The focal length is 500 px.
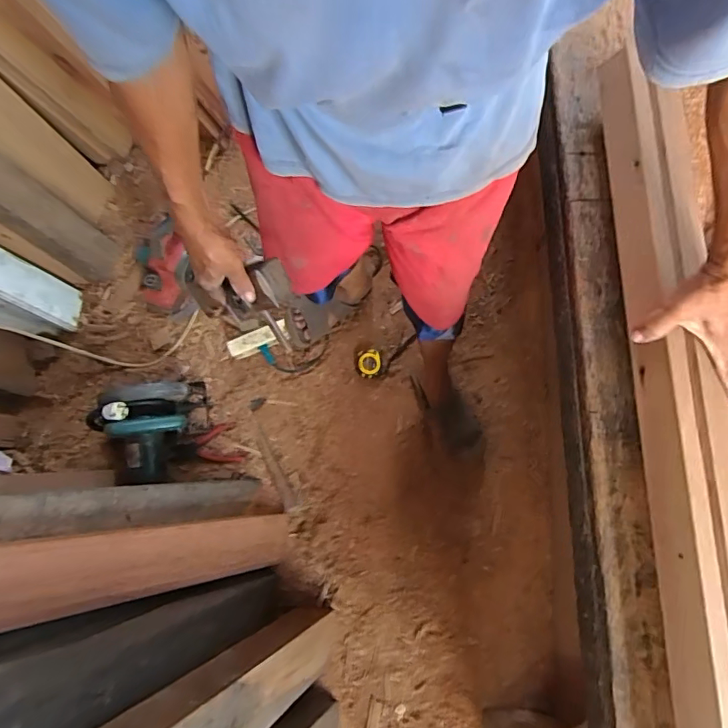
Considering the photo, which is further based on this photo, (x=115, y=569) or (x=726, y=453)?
(x=115, y=569)

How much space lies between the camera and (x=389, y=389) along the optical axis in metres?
1.267

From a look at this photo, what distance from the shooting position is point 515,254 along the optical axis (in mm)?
1318

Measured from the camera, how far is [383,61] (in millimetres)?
341

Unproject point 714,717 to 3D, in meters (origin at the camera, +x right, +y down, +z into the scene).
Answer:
(0.329, 0.332, 0.469)

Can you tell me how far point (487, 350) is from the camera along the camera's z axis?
4.217ft

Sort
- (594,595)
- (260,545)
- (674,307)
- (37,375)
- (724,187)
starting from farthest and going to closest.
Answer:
(37,375) > (260,545) > (594,595) > (674,307) > (724,187)

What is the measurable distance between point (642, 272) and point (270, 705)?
2.762 feet

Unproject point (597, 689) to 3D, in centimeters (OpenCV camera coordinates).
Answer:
(27.7, 38.5, 59.5)

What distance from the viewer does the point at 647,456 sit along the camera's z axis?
55.1cm

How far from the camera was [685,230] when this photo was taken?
0.598 metres

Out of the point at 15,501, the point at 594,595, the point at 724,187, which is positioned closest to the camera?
the point at 724,187

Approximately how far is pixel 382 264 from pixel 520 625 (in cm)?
93.9

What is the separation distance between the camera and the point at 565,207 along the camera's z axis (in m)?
0.706

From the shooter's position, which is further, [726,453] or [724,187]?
[726,453]

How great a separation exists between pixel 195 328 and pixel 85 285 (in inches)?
13.43

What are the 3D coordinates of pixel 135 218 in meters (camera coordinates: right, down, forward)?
(-0.609, -0.389, 1.350)

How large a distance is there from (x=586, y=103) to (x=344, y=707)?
1204 mm

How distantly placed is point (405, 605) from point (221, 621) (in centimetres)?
42.8

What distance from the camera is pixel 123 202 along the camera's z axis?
1.426 m

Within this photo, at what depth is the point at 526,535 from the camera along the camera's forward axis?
1.167 meters

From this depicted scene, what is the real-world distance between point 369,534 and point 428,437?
0.875ft

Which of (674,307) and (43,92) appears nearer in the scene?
(674,307)
